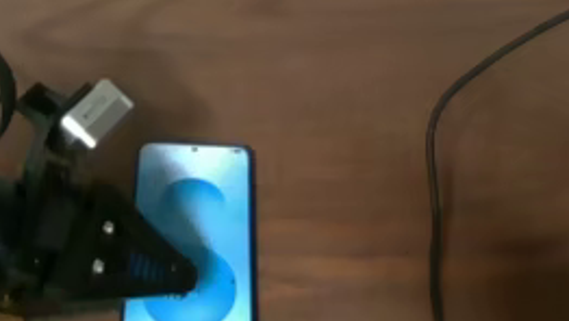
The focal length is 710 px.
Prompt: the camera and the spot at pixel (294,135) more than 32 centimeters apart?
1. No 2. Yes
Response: 2

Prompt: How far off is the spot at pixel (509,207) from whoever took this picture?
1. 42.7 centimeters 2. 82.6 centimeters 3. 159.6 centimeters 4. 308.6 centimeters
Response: 1

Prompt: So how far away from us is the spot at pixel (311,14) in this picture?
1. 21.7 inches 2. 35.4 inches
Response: 1

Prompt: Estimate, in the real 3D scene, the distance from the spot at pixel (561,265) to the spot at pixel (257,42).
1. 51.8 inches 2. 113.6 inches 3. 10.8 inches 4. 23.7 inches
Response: 3

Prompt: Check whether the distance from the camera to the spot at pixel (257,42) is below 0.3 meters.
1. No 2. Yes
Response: 1

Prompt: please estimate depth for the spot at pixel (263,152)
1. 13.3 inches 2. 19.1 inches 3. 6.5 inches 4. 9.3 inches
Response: 2

